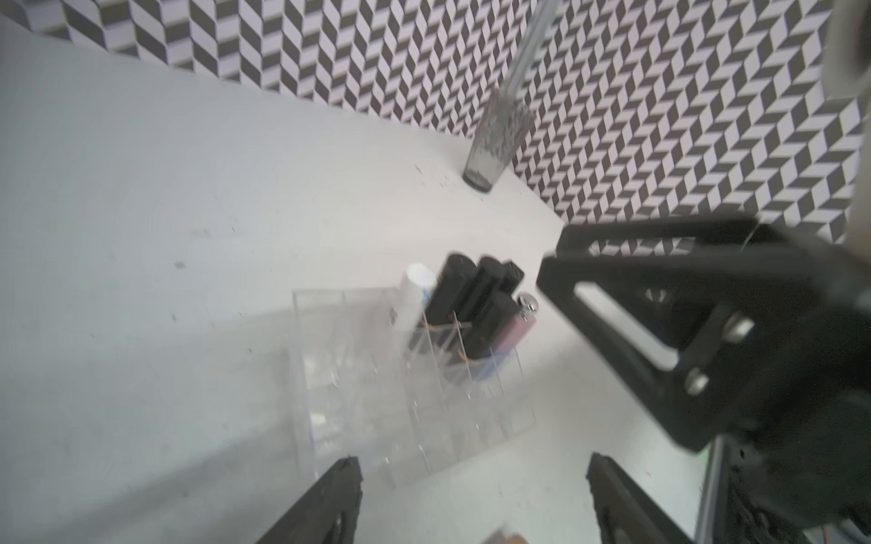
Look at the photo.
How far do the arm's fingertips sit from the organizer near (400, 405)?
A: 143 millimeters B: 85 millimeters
A
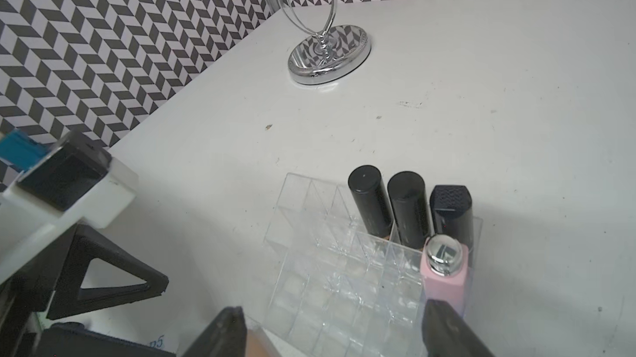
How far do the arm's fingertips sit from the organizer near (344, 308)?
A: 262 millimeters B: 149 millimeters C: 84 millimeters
B
